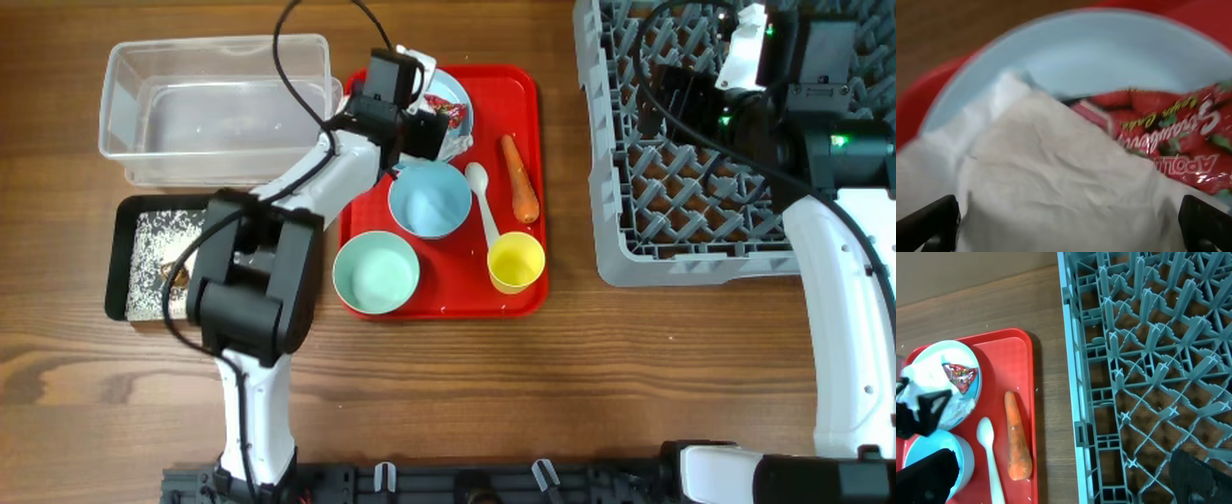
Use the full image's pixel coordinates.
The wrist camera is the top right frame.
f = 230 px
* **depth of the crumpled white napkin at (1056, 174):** 10.0 cm
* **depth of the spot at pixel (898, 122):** 13.8 cm
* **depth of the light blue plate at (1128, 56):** 12.7 cm
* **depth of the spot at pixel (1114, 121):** 11.1 cm
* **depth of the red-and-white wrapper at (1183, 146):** 10.3 cm
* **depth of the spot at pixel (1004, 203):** 9.8 cm
